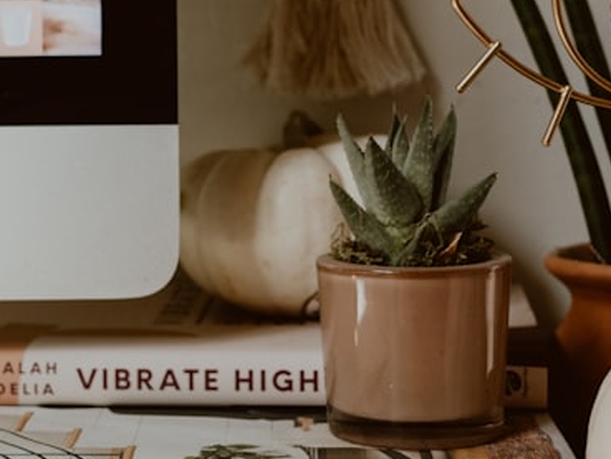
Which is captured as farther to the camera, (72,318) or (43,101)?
(72,318)

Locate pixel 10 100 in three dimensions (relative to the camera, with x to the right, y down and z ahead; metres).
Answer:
(-0.14, -0.06, 0.61)

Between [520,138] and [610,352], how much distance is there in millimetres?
211

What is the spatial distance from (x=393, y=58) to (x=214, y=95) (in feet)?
0.40

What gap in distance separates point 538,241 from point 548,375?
19 cm

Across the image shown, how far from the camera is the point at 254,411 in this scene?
670mm

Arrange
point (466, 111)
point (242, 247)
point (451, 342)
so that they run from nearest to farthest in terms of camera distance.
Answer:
point (451, 342)
point (242, 247)
point (466, 111)

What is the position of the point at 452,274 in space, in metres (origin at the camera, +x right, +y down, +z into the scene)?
(0.06, 0.02, 0.59)

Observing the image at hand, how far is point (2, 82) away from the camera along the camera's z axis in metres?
0.61

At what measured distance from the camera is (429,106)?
0.61 meters

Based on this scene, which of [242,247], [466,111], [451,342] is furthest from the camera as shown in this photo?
[466,111]

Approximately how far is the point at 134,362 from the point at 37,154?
0.12 metres

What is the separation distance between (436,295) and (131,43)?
0.60ft

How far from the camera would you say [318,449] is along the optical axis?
1.97 feet

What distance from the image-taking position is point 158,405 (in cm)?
67

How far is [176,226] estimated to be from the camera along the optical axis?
0.62 metres

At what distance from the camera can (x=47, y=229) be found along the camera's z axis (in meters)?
0.61

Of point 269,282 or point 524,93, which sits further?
point 524,93

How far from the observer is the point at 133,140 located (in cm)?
62

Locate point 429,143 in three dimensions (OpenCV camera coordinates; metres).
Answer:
(0.06, -0.04, 0.60)

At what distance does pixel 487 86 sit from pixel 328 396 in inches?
12.5

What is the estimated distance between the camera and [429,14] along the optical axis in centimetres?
86

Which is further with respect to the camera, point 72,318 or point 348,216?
point 72,318
